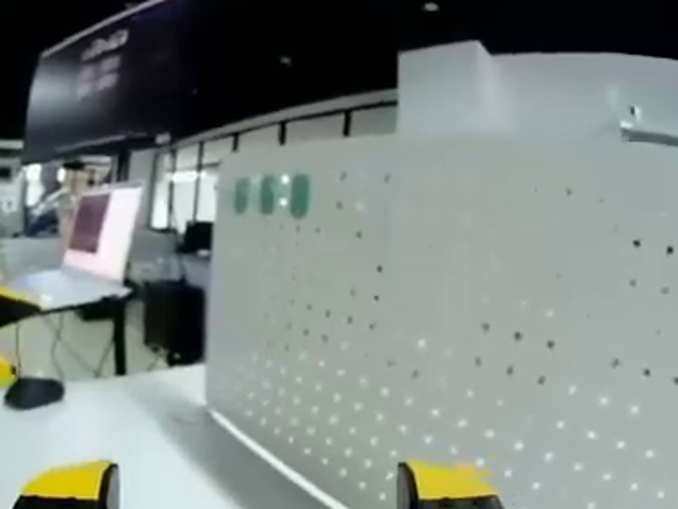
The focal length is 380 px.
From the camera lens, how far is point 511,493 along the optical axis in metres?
0.23

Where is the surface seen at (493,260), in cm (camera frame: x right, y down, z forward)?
(11.2, 0.3, 26.2)

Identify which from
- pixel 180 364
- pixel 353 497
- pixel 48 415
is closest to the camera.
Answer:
pixel 353 497

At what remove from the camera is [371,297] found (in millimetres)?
331

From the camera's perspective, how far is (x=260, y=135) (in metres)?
5.00

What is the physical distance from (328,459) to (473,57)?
292.8 cm

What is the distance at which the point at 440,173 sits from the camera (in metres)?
0.29

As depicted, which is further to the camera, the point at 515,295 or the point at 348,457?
the point at 348,457

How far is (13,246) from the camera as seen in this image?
2.76 m

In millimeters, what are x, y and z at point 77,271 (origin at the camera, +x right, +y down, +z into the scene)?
(-646, 34, 798)

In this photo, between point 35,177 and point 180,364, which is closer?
point 180,364

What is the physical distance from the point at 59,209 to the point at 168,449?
170.64 inches

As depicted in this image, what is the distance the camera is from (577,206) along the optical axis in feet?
0.73

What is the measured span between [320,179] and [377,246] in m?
0.09

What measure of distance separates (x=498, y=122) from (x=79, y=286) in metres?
2.75

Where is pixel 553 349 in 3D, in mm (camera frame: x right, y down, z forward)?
(150, 60, 229)

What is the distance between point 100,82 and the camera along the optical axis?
66.0 centimetres

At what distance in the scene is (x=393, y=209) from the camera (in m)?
0.32

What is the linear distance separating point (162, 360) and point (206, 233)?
101.9 cm

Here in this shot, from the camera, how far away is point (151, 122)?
2.020 feet

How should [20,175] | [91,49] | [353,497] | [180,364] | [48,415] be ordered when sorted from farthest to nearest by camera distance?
[20,175], [180,364], [91,49], [48,415], [353,497]

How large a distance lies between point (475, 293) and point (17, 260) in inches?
159.35

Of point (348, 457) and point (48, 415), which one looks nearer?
point (348, 457)
